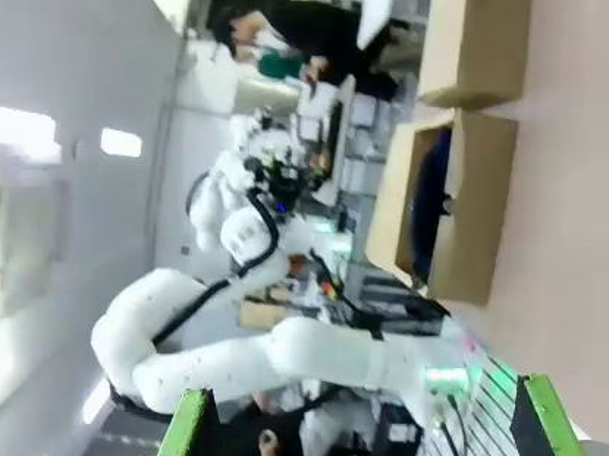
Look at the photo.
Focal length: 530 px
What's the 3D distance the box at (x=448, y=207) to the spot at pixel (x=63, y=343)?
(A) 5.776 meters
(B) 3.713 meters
B
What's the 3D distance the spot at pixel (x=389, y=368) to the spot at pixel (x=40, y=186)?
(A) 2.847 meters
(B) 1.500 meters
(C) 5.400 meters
A
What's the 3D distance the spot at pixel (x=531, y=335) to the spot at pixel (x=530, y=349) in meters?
0.016 meters
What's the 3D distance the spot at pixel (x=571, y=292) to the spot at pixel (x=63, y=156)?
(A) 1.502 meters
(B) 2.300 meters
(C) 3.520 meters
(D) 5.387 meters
C
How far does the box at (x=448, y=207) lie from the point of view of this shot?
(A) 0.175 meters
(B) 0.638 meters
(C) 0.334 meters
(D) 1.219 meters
B
